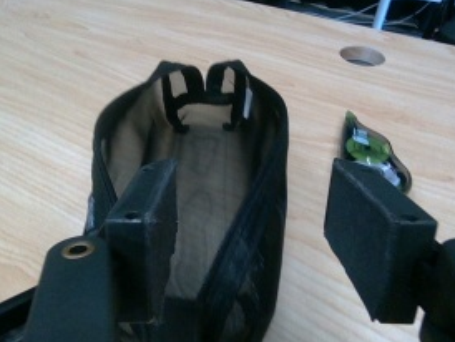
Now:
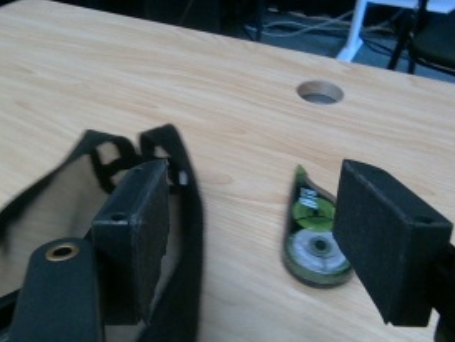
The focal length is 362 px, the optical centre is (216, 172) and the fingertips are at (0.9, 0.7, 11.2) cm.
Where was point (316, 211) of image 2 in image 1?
[368, 147]
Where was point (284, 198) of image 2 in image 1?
[334, 139]
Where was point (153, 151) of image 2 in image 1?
[220, 85]
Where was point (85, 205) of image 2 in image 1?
[156, 132]
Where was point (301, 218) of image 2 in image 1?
[355, 151]
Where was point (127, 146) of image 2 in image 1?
[195, 79]
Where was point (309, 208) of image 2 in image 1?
[361, 145]
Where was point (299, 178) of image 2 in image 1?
[350, 121]
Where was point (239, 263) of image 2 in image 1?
[297, 187]
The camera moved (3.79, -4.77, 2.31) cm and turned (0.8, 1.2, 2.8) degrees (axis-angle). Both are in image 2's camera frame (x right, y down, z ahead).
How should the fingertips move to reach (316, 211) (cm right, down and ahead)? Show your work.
Same point in image 1: (368, 147)
Lens distortion: small
Without the rotation = (368, 147) rotated by (-0.8, -1.2, -2.8) degrees = (358, 145)
Disparity in y = 145 - 211 = -66 px
Pixels from centre = 145 - 172 = -27 px
Depth = (focal length * move down - pixels from centre * move ahead) / disparity = (362 * (-4.77) - (-27) * 2.31) / (-66) = (-1726.74 - (-62.37)) / (-66) = -1664.37 / (-66) = 25.2 cm
Right of the camera = (x - centre x) * depth / focal length = (316 - 216) * 25.2 / 362 = 7.0 cm
Down from the camera = (y - centre y) * depth / focal length = (211 - 172) * 25.2 / 362 = 2.7 cm
From the fingertips = (right, down, depth) - fingertips = (7.0, 2.7, 25.2) - (0.9, 0.7, 11.2) = (6.1, 2.0, 14.0) cm
Between the fingers? no
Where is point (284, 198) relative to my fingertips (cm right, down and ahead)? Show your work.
Same point in image 1: (334, 139)
Lens distortion: small
Without the rotation = (334, 139) rotated by (-0.8, -1.2, -2.8) degrees = (324, 139)
Disparity in y = 139 - 198 = -59 px
Pixels from centre = 139 - 172 = -33 px
Depth = (focal length * move down - pixels from centre * move ahead) / disparity = (362 * (-4.77) - (-33) * 2.31) / (-59) = (-1726.74 - (-76.23)) / (-59) = -1650.51 / (-59) = 28.0 cm
Right of the camera = (x - centre x) * depth / focal length = (284 - 216) * 28.0 / 362 = 5.3 cm
Down from the camera = (y - centre y) * depth / focal length = (198 - 172) * 28.0 / 362 = 2.0 cm
From the fingertips = (right, down, depth) - fingertips = (5.3, 2.0, 28.0) - (0.9, 0.7, 11.2) = (4.4, 1.3, 16.8) cm
Between the fingers? no
